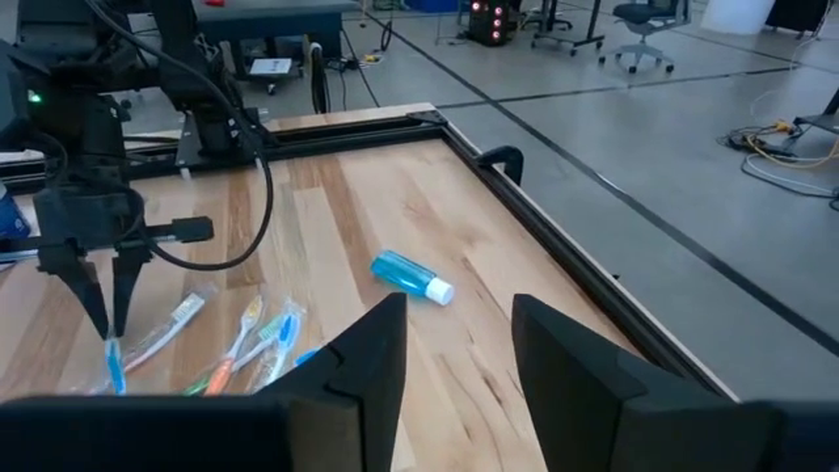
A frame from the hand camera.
- Estimate the vertical offset, in the end effector's frame, from the end-effector axis to the toothbrush at (219,378).
- 0.178 meters down
- left or right for the toothbrush at (219,378)
- left
- How far forward must the end effector still travel before its fingertips draw level with the white cap at (438,290)?
- 0.285 meters
- how far do the fingers have to go forward to get to the toothbrush at (219,378)
- 0.194 meters
